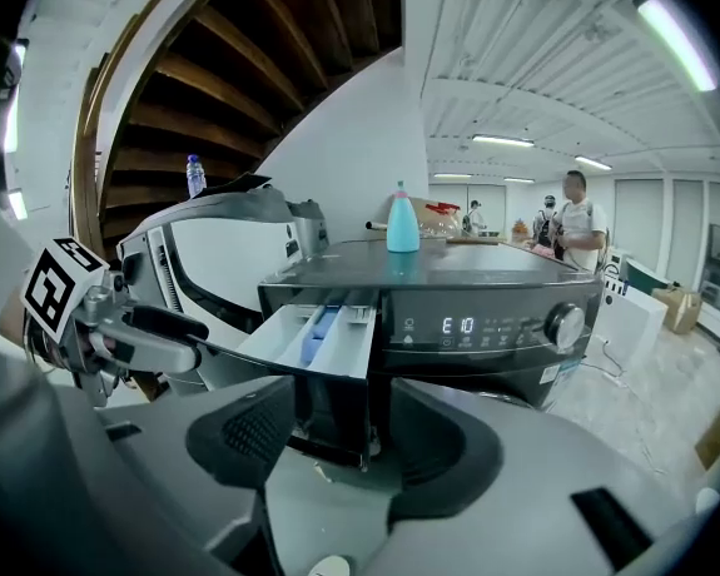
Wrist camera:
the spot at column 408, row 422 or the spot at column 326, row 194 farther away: spot at column 326, row 194
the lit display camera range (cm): 23.0
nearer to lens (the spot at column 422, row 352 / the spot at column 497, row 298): spot at column 497, row 298
